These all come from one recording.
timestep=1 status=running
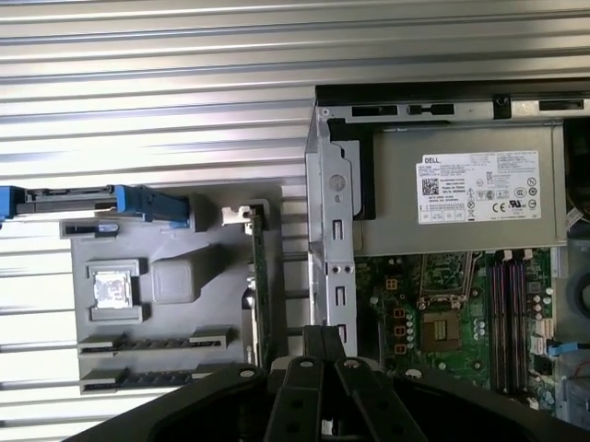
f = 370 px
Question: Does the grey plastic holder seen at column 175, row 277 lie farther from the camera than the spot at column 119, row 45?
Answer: No

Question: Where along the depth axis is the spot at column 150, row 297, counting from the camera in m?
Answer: 0.372

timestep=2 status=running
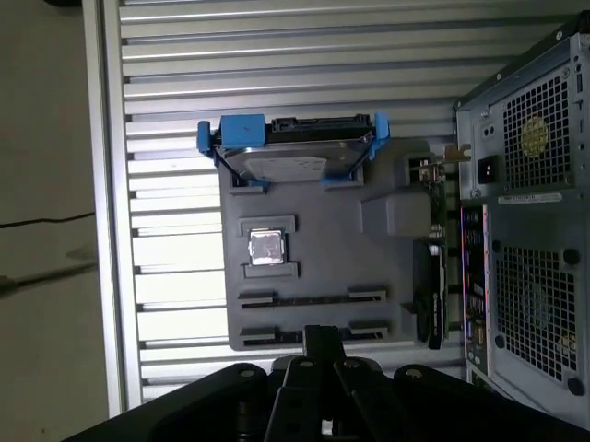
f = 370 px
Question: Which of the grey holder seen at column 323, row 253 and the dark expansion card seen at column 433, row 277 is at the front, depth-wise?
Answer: dark expansion card

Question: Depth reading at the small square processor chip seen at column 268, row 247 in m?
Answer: 0.361

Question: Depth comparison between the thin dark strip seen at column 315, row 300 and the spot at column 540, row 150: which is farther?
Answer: thin dark strip seen at column 315, row 300

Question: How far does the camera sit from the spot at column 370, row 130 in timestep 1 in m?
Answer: 0.211

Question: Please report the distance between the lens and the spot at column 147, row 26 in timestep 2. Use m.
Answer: 0.377

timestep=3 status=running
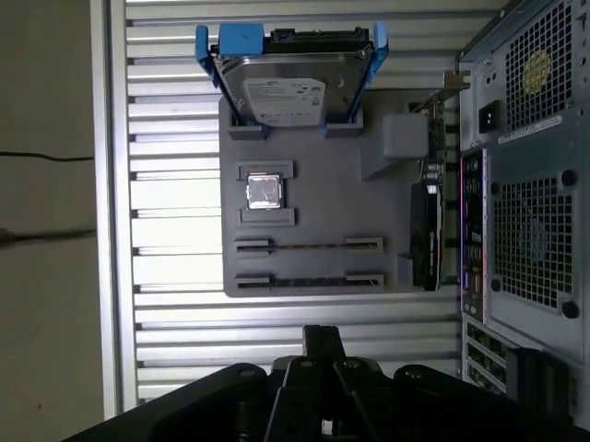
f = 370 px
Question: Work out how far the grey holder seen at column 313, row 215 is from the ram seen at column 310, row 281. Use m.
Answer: 0.067

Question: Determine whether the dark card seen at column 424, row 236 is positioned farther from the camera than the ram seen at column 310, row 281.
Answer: No

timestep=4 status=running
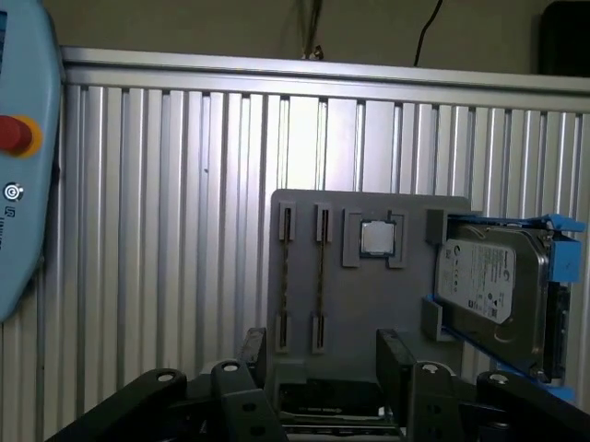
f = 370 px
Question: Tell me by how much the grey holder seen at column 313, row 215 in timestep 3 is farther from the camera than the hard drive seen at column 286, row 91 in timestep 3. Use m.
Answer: 0.098

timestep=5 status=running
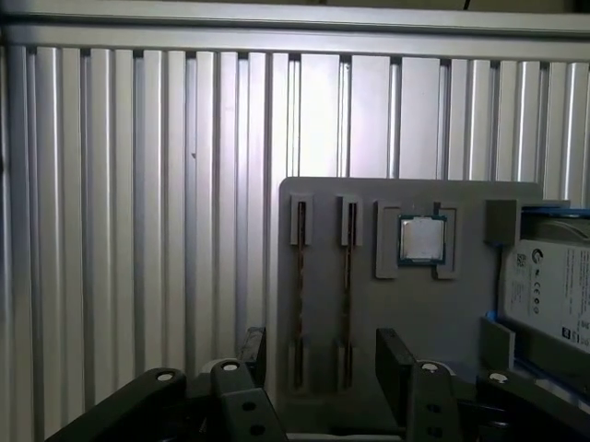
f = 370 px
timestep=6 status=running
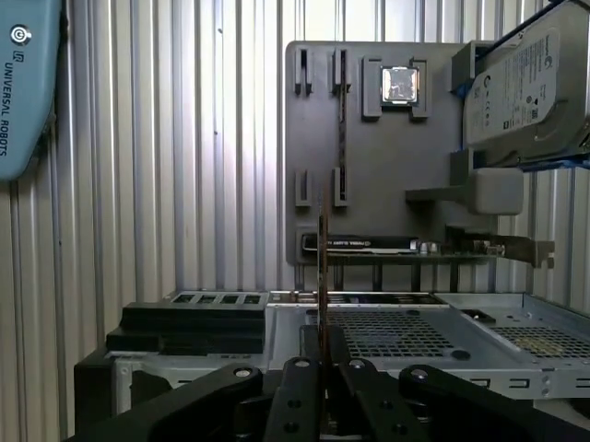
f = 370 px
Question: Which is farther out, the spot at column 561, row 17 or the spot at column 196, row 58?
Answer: spot at column 196, row 58

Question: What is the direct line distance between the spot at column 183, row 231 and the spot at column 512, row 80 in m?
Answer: 0.308

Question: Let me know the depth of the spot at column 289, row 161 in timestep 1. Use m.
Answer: 0.379

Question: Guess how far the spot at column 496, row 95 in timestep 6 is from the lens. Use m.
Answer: 0.296

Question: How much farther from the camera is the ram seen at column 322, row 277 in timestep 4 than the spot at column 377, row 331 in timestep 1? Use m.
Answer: 0.140

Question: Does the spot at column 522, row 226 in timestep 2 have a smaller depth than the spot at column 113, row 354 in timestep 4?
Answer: Yes

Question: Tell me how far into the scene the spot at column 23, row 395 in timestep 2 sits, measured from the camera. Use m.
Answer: 1.195

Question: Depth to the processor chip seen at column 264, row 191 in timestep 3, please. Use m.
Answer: 0.359

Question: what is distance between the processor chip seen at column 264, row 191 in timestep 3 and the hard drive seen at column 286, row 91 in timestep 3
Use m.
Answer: 0.113

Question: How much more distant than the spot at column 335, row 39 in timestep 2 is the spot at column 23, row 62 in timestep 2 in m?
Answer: 0.802

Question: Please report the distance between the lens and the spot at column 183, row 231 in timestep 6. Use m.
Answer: 0.354

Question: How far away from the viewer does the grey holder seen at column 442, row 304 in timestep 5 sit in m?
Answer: 0.283

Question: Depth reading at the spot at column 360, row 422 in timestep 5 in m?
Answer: 0.285

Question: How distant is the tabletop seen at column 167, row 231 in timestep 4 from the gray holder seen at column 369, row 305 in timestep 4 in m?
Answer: 0.219

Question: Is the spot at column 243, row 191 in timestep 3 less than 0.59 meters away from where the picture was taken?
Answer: Yes

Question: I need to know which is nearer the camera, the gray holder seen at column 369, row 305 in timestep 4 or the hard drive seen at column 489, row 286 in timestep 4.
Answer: hard drive

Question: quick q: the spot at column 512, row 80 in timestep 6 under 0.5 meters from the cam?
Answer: Yes

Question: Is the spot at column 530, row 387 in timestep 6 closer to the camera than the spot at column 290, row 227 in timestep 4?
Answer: Yes

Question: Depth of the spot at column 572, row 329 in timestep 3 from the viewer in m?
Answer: 0.223

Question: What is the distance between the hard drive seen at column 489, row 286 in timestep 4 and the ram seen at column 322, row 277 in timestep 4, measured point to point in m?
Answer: 0.149

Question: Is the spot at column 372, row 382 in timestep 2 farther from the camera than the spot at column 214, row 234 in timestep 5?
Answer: No

